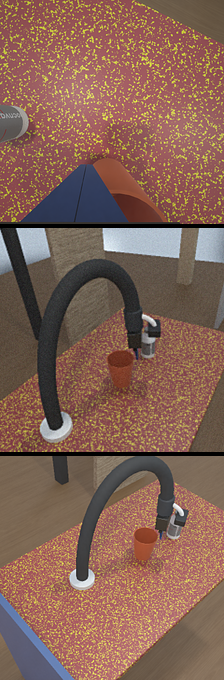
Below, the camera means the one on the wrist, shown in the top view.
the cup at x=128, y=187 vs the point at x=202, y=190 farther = point at x=202, y=190
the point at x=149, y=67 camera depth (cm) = 20.6
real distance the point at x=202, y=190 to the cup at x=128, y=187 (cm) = 18.2
